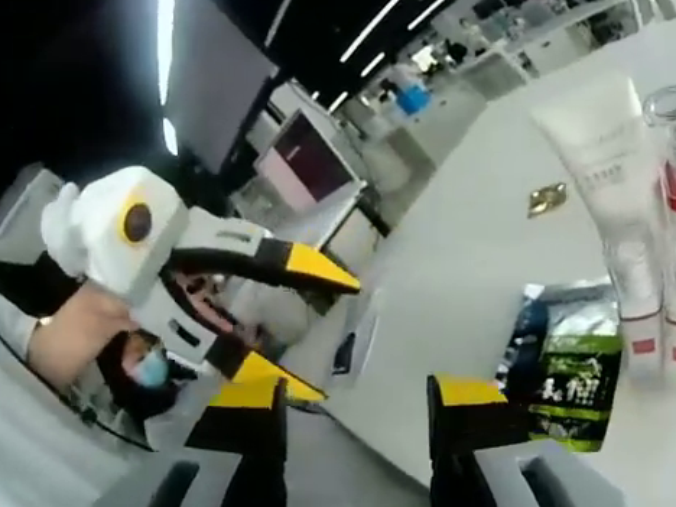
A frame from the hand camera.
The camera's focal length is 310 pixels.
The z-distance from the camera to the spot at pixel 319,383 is 46.0 centimetres.
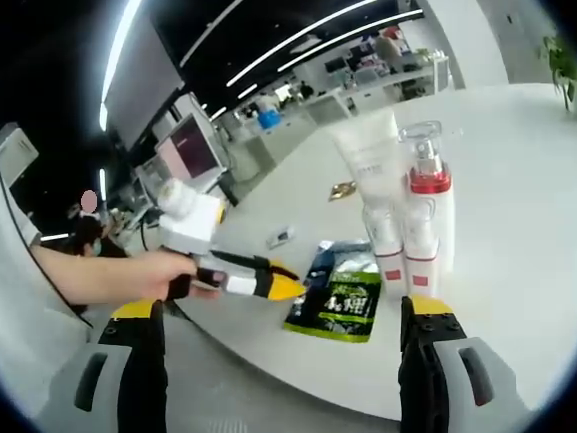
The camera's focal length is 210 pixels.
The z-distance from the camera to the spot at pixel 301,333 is 23.3 centimetres.
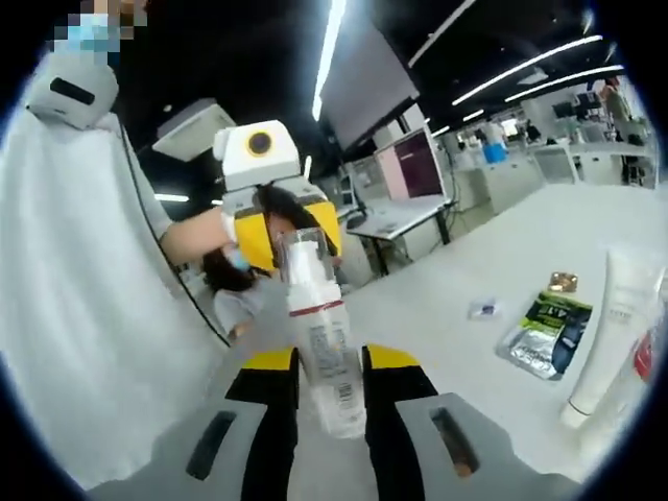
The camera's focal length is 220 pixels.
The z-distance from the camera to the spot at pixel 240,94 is 203.9 centimetres.
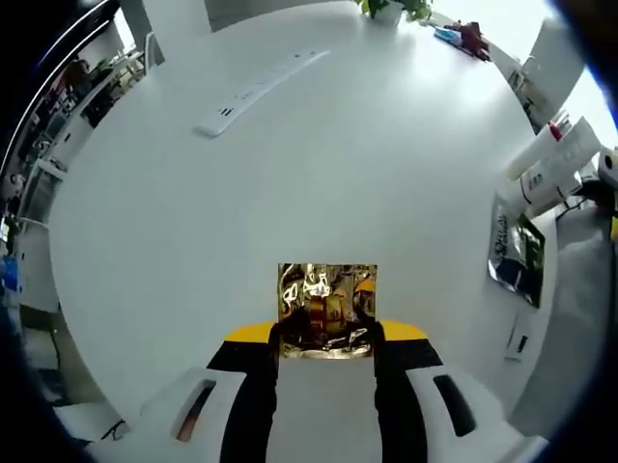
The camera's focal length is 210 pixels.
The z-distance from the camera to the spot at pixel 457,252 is 16.6 centimetres.
